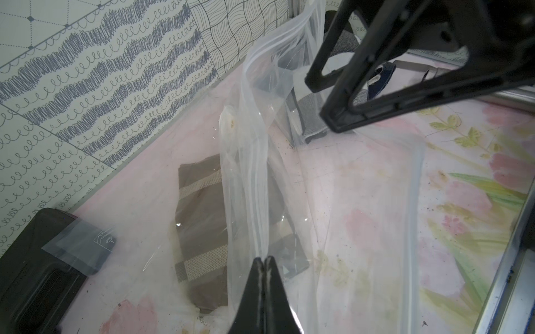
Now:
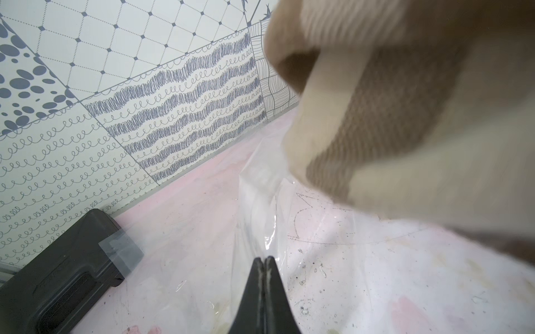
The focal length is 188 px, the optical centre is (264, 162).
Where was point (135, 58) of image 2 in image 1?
[31, 19]
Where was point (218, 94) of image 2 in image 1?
[155, 55]
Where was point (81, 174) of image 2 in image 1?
[11, 175]
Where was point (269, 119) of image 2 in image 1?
[221, 77]
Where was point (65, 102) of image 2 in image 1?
out of view
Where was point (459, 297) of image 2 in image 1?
[394, 198]
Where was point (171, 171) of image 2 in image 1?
[124, 151]
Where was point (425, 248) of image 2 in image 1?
[370, 167]
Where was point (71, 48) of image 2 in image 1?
out of view
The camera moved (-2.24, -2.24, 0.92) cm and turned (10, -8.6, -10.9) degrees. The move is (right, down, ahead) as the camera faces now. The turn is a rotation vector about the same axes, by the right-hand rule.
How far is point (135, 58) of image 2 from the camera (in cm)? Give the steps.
Same point in image 1: (31, 19)
Lens distortion: small, but non-square pixels can throw off triangulation
Depth by eye ≈ 40.0 cm
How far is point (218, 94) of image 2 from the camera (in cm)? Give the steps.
Same point in image 1: (155, 55)
Lens distortion: small, but non-square pixels can throw off triangulation
Depth by eye ≈ 53.4 cm
